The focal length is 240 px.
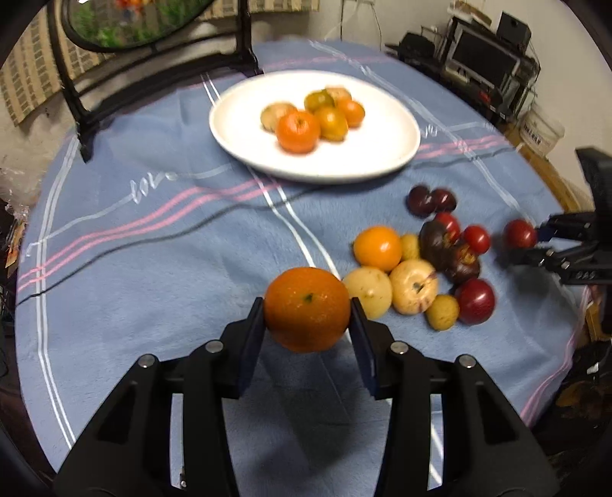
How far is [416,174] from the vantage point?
24.3cm

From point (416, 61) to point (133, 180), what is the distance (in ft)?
4.294

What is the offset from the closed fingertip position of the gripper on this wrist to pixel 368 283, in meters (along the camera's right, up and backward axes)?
(0.041, 0.008, -0.017)

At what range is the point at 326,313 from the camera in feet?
0.322

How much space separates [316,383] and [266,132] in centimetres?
25.9

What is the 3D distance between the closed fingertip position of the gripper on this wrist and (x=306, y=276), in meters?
0.028

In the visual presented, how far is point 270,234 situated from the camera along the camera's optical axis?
189mm

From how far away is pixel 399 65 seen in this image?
44.3cm

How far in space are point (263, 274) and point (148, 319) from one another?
0.101m

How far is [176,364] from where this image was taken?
0.222 feet

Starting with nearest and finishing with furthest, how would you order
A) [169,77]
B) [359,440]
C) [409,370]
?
[409,370] → [359,440] → [169,77]

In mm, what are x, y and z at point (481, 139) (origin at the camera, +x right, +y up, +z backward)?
(323, 189, -311)

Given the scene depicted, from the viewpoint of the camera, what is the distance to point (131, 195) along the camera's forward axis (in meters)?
0.200

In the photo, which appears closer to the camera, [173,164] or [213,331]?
[213,331]

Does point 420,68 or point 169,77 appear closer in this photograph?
point 169,77

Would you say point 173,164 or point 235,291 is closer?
point 235,291

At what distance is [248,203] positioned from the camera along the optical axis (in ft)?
0.672

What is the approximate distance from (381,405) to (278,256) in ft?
0.451

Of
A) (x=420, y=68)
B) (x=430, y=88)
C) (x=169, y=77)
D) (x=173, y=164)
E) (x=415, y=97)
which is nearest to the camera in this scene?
(x=173, y=164)

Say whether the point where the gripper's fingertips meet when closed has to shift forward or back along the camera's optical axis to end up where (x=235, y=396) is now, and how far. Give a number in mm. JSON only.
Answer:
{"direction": "back", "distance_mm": 68}

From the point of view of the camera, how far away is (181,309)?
153 millimetres

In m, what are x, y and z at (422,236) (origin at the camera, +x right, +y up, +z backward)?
(0.091, 0.005, -0.169)

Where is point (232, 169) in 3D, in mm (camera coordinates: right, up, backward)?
(-76, 76, -229)

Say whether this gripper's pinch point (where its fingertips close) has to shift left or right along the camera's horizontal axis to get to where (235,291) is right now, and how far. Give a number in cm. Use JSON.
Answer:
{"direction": "left", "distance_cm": 5.2}

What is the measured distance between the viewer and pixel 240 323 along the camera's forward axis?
0.306 ft

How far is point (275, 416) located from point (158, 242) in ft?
0.552

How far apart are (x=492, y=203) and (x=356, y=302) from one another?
0.878ft
